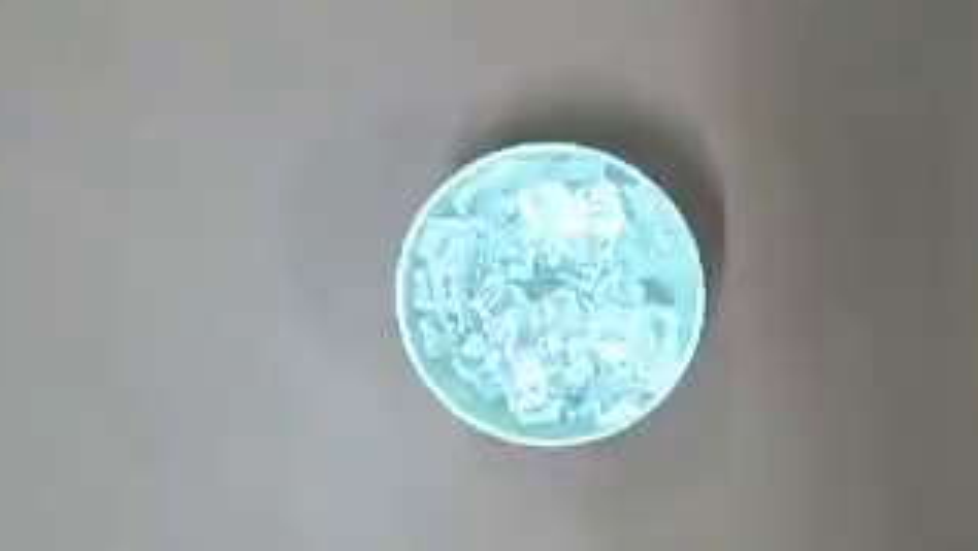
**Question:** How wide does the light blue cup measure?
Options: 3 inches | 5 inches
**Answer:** 5 inches

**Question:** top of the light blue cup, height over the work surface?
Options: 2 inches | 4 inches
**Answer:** 2 inches

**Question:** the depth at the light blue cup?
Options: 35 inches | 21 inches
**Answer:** 21 inches

